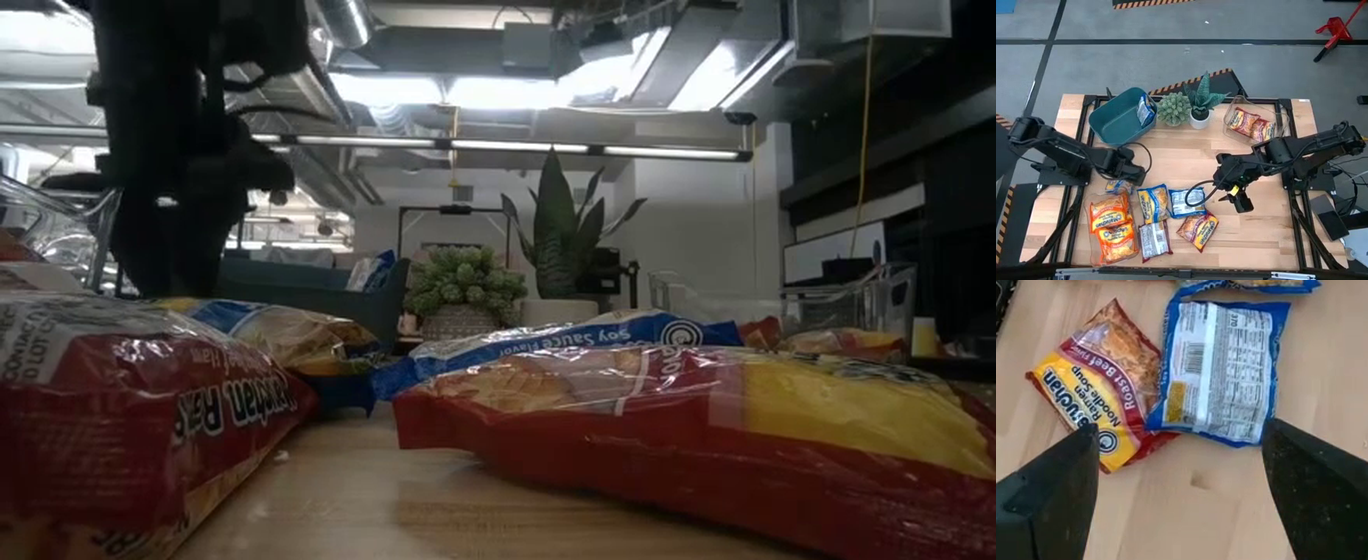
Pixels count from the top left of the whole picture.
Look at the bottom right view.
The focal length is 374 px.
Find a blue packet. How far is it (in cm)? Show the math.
Pixel: (1219, 369)
Edges: (1164, 354), (1275, 378)
Size in the image = sqrt((1275 - 1164)^2 + (378 - 354)^2) = 114 px
Actual size ≈ 9.9 cm
Depth = focal length * actual size / size in the image = 374 * 9.9 / 114 = 32.5 cm
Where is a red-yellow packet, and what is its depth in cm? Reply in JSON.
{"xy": [1100, 392], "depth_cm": 33.0}
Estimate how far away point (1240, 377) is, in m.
0.32
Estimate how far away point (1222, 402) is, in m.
0.31
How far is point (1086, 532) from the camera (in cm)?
9.1
